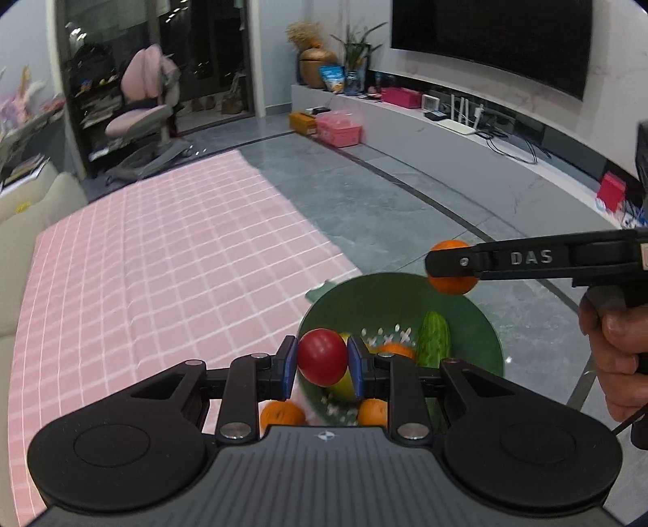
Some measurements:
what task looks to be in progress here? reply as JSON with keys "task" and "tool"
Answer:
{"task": "handling fruit and vegetables at a container", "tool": "gripper"}
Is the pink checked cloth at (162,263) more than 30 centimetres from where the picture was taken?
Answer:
yep
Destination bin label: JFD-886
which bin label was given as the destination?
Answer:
The destination bin label is JFD-886.
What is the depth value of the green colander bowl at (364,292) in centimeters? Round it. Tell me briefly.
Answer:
Looks like 33 centimetres.
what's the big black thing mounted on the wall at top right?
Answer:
A flat-screen TV
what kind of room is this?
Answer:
Living room
